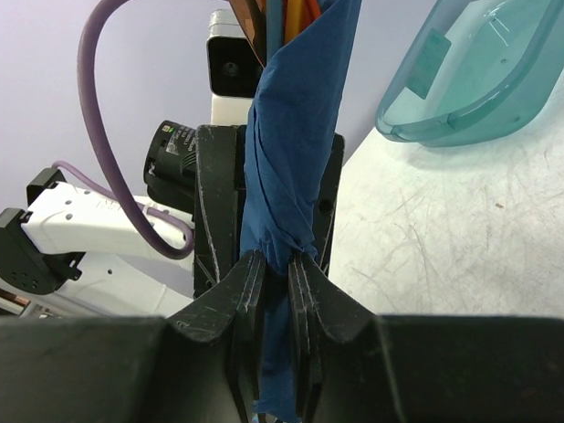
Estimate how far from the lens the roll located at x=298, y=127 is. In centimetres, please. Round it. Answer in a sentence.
The estimated depth of the roll located at x=298, y=127 from the camera is 12 cm.
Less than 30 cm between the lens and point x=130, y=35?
No.
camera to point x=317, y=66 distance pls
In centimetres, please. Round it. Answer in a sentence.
Point x=317, y=66 is at a depth of 11 cm.
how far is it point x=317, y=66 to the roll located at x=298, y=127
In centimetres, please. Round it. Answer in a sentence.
The straight-line distance between point x=317, y=66 and the roll located at x=298, y=127 is 2 cm.
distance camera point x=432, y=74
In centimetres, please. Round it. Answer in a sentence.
The z-distance from the camera to point x=432, y=74 is 61 cm.
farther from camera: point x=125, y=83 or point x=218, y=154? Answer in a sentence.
Comparing how far point x=125, y=83 and point x=218, y=154 are from the camera, the farther is point x=125, y=83.
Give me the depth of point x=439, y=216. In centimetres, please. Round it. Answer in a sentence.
Seen from the camera, point x=439, y=216 lies at a depth of 47 cm.
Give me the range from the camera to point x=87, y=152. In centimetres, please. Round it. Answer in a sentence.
Looking through the camera, point x=87, y=152 is about 68 cm away.
